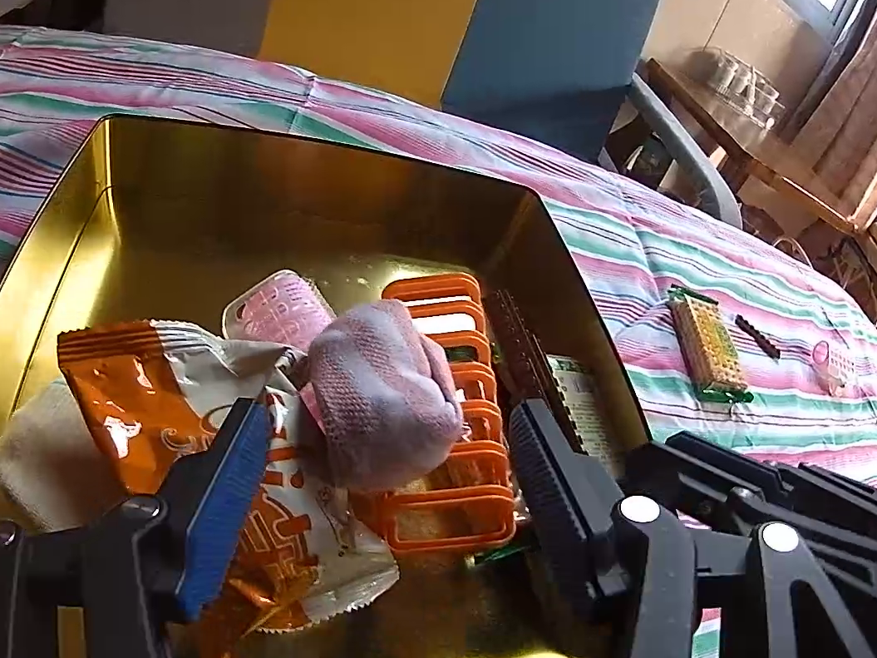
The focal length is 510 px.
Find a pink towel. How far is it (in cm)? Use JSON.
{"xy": [391, 417], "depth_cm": 13.0}
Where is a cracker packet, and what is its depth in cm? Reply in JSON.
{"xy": [156, 387], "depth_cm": 14.4}
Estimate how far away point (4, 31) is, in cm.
41.0
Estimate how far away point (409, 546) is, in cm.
16.6
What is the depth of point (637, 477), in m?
0.152
